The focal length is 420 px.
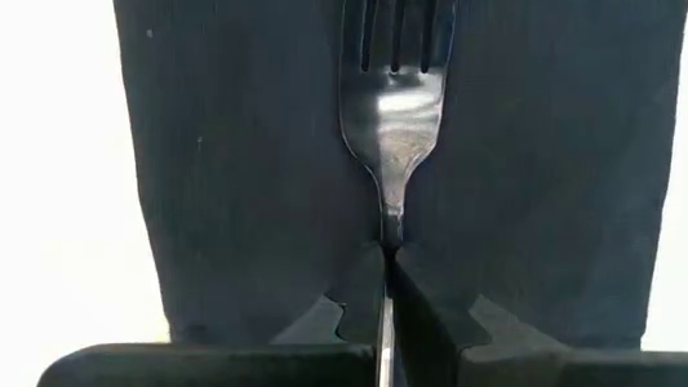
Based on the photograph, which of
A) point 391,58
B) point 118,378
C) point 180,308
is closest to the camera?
point 118,378

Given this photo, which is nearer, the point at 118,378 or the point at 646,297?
the point at 118,378

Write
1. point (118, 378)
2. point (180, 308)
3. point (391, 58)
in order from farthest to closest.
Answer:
point (180, 308), point (391, 58), point (118, 378)

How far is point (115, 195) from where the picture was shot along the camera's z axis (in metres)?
0.125

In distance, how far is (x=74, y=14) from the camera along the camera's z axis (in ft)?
0.374

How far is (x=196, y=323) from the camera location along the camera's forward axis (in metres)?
0.125

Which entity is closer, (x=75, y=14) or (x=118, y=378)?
(x=118, y=378)

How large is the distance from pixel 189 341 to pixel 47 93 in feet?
0.283

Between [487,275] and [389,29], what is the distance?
0.068 m

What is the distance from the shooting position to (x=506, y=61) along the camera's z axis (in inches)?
4.02

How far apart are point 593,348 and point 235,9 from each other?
0.132m

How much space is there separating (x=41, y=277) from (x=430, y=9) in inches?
5.82

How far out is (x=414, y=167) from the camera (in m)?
0.106

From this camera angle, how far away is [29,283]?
0.139 meters

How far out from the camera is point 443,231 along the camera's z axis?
11.0cm

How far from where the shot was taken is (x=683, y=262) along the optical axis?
0.109m

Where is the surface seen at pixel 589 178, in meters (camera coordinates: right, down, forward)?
(0.062, -0.004, 0.107)

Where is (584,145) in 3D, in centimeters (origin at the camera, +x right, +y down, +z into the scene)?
(6.0, -1.2, 10.5)

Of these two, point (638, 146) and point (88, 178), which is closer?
point (638, 146)

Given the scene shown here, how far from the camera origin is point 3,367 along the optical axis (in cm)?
15.0

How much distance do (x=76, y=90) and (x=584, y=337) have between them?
0.527 feet

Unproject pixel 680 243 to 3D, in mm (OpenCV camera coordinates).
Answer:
(86, 13, 108)

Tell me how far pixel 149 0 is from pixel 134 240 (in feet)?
0.225
